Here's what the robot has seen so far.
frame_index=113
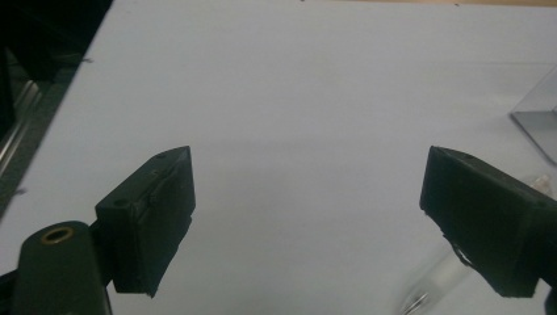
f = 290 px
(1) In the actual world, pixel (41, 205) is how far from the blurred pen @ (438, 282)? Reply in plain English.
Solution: About 21.6 cm.
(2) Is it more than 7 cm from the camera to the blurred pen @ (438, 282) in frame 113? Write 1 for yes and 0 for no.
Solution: 1
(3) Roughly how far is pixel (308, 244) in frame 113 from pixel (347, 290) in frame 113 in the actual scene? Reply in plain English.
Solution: approx 2.9 cm
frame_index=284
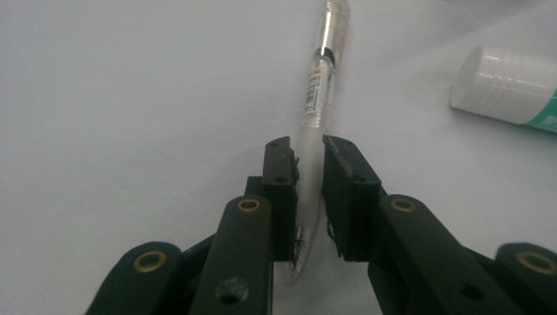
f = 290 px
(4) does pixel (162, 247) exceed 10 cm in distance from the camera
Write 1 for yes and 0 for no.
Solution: 0
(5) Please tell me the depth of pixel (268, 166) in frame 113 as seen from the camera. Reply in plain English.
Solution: It's 18.4 cm away.
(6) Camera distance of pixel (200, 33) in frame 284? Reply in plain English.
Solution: It's roughly 15.8 cm from the lens.
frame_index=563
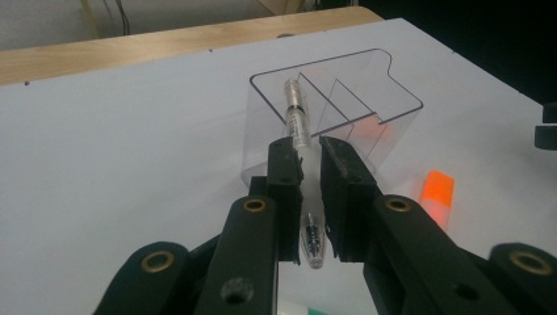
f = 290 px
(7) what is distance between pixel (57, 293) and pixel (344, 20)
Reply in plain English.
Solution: Around 57.8 cm.
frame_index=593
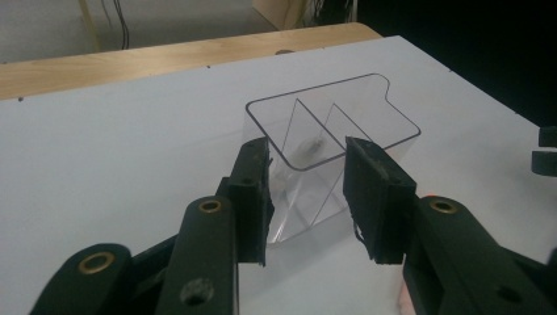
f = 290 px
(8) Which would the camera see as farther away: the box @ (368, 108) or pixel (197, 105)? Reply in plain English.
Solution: That's pixel (197, 105).
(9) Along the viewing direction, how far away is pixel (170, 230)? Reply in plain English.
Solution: Approximately 22.2 cm.
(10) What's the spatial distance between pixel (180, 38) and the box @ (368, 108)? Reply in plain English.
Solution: Roughly 170.2 cm in a straight line.
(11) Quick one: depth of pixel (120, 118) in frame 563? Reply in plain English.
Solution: Close to 27.8 cm.
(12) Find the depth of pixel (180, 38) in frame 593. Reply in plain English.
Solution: Maybe 167.5 cm.
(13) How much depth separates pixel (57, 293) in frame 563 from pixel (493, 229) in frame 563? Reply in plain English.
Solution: Looks like 8.5 cm.
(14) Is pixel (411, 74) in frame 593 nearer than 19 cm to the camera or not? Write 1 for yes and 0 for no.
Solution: 0
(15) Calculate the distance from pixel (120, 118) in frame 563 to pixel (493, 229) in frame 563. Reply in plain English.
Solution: About 36.9 cm.
